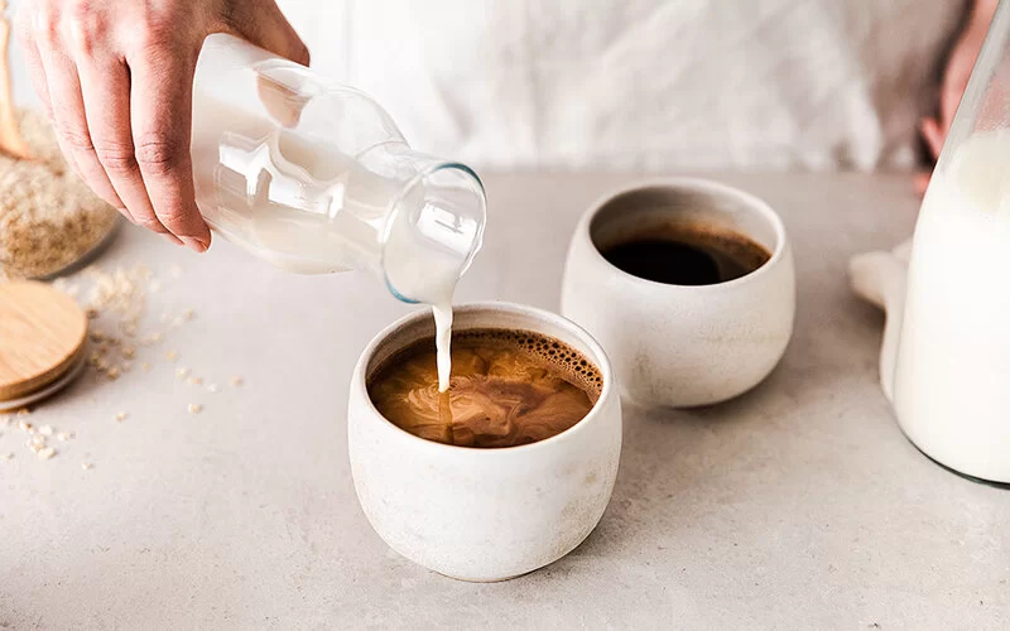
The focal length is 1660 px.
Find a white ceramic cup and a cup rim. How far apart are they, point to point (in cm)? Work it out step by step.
White ceramic cup: at (484, 482), depth ≈ 54.1 cm
Cup rim: at (486, 308), depth ≈ 61.8 cm
Difference across the image ≈ 5.7 cm
Depth difference = 61.8 - 54.1 = 7.7 cm
Distance = sqrt(difference across the image^2 + depth difference^2) = sqrt(5.7^2 + 7.7^2) = 9.6 cm
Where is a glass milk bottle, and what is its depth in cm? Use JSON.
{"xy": [326, 176], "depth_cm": 55.6}
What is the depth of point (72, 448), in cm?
65.6
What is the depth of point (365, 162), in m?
0.554
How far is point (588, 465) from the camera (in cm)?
55.6
